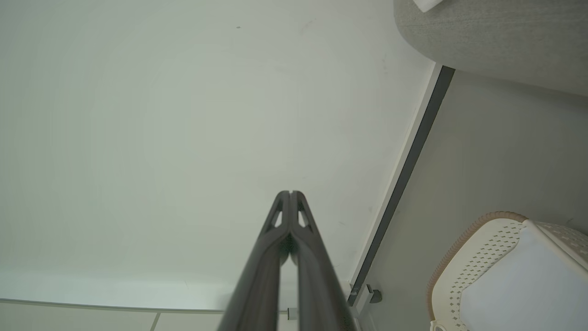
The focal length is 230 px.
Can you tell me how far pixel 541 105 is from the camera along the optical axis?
39.8 cm

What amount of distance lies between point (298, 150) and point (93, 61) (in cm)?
58.0

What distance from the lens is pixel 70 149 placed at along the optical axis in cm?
65.5

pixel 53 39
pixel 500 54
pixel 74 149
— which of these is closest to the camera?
pixel 500 54

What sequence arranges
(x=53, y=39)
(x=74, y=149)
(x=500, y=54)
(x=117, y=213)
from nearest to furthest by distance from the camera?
(x=500, y=54) → (x=53, y=39) → (x=74, y=149) → (x=117, y=213)

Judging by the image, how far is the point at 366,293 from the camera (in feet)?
2.997

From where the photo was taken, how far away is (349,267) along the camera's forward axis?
3.436ft

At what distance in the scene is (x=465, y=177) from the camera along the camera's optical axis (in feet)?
1.866

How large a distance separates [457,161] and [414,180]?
0.600 feet

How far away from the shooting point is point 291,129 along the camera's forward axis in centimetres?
67.3

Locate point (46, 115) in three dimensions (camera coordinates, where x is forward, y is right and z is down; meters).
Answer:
(0.595, -0.689, -0.191)

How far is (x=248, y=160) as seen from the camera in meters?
0.719

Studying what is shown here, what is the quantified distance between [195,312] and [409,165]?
0.941 metres

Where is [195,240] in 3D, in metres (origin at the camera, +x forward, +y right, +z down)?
(0.895, -0.389, 0.226)

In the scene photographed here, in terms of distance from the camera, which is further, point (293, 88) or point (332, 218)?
point (332, 218)

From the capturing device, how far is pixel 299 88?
611mm

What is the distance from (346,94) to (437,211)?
0.434 metres

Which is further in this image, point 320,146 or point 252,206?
point 252,206

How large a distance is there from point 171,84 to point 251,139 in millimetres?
253

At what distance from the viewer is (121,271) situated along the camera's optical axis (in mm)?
962

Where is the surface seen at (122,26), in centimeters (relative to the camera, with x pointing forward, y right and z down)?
(50.9, -40.1, -36.8)

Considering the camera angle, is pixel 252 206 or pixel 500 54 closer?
pixel 500 54

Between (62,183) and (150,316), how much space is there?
546mm
